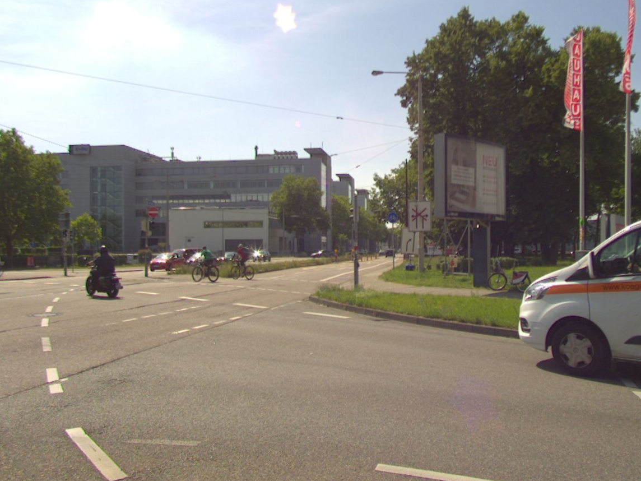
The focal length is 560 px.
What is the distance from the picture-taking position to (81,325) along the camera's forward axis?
1134 centimetres

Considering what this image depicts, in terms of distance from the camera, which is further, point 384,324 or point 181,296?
point 181,296

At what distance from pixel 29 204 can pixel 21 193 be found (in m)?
2.31

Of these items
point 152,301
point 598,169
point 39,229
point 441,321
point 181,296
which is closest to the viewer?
point 441,321

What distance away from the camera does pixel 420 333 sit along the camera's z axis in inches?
394

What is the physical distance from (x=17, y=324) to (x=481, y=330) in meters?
9.10

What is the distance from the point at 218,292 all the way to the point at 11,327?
9584 millimetres

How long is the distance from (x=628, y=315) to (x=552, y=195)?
41.1 metres

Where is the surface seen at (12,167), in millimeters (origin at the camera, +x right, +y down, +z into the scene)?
(-34763, -8033, 65397)

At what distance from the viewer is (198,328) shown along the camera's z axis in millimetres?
10776

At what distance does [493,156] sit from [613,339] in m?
15.3

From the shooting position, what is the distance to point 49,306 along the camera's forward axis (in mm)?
15226

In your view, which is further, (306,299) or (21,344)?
(306,299)

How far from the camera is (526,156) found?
41.4m

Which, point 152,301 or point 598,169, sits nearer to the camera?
point 152,301

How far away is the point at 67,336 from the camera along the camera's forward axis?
10.00 meters

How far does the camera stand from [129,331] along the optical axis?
33.9ft

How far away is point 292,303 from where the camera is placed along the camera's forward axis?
16200 millimetres

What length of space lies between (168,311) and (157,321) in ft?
6.58

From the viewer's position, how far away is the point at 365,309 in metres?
13.7

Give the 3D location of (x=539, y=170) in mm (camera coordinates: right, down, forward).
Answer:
(18167, -5584, 45286)

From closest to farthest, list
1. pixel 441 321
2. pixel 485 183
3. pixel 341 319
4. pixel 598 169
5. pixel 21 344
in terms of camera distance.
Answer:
1. pixel 21 344
2. pixel 441 321
3. pixel 341 319
4. pixel 485 183
5. pixel 598 169

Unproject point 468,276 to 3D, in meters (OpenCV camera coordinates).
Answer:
(6.54, 1.52, 24.34)
